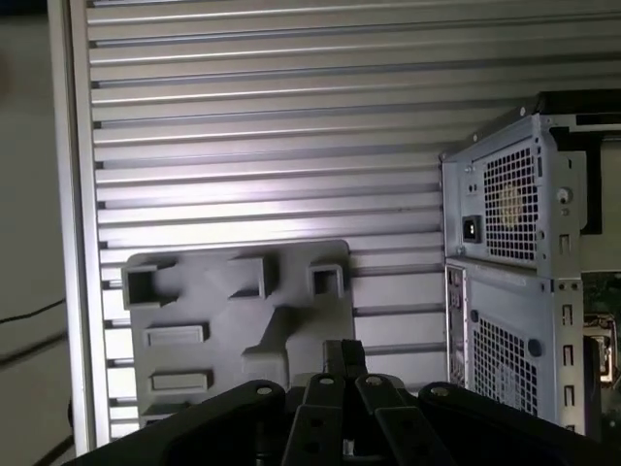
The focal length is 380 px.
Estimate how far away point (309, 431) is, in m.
0.09
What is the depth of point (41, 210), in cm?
116.1
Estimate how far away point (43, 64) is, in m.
1.15
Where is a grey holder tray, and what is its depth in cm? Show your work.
Position in the image: (225, 317)
Opposite edges: (133, 340), (352, 324)
Span in the image = √((352 − 133)² + (340 − 324)²) = 220 px
Physical span ≈ 21.4 cm
Distance = focal length × physical span ÷ span in the image = 380 × 21.4 ÷ 220 = 37.0 cm
